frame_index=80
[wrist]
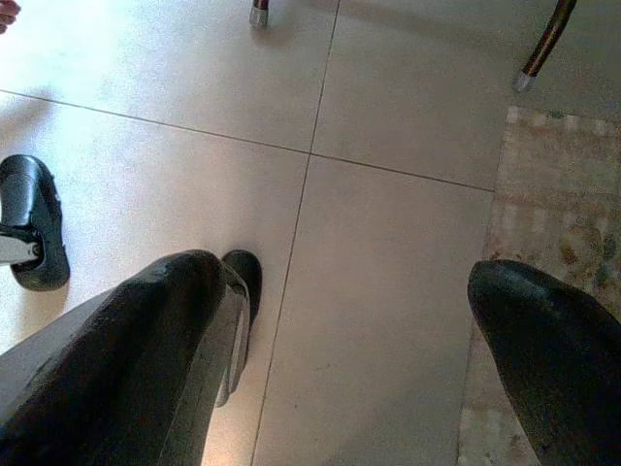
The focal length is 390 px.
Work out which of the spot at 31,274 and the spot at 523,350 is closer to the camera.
the spot at 523,350
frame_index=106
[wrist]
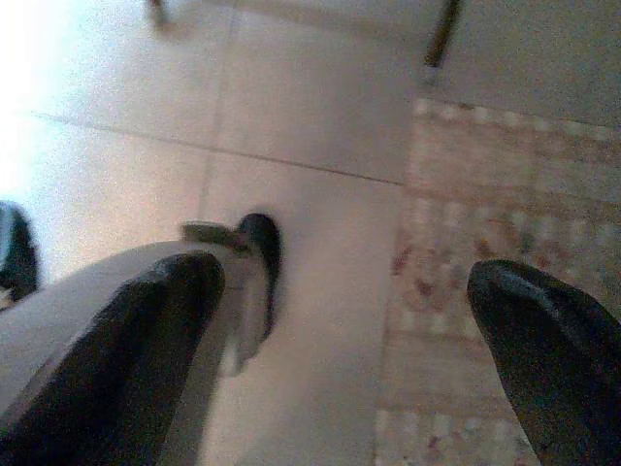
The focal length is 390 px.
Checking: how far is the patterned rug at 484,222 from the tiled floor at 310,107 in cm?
about 32.9 cm
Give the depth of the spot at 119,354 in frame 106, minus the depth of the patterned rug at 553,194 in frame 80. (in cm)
-57.9 cm
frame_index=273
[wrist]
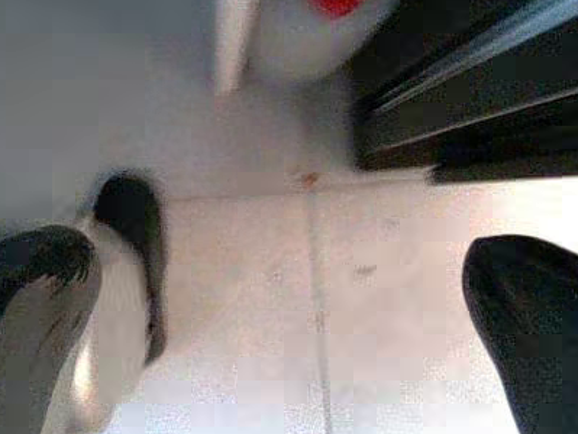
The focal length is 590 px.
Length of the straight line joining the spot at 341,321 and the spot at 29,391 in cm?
about 56.2 cm
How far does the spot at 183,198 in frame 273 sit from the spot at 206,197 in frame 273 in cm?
about 2.4 cm
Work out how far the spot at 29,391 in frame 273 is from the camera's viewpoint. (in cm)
about 7.9 cm
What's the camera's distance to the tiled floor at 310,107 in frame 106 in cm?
about 60.5 cm
